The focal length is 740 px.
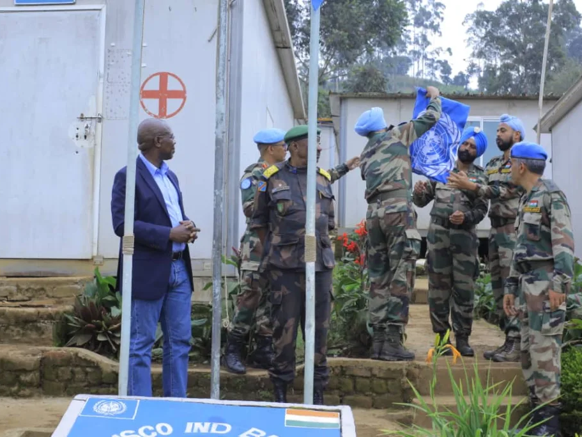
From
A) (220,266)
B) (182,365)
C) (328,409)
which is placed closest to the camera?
(328,409)

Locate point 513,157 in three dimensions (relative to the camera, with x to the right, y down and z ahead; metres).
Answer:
(1.54, -0.43, 5.12)

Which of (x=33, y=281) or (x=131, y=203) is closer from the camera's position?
(x=131, y=203)

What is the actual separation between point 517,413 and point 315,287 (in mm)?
1802

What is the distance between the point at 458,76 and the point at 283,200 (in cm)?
6601

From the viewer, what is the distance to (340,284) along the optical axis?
6.92 meters

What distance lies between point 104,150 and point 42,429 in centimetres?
296

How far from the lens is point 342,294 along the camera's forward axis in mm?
6520

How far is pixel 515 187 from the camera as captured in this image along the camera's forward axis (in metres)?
6.25

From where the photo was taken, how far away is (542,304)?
4.83 metres

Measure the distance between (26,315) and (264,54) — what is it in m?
4.75

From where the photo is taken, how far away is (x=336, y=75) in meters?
29.3

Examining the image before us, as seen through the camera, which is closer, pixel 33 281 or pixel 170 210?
pixel 170 210

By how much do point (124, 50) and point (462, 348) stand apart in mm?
4077

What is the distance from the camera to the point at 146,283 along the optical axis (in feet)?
14.2

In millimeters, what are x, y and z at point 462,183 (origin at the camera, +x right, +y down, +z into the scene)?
(1382, -283, 5946)

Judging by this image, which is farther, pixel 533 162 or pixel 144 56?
pixel 144 56

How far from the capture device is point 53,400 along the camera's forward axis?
5.75 m

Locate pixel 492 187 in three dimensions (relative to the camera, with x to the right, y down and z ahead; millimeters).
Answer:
(1673, -254, 6123)

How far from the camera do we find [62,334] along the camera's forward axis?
20.6ft

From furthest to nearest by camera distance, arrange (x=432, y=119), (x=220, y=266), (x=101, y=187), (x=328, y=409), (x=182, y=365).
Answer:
(x=101, y=187), (x=432, y=119), (x=182, y=365), (x=220, y=266), (x=328, y=409)

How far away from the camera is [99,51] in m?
6.95

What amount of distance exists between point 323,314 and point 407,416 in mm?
1150
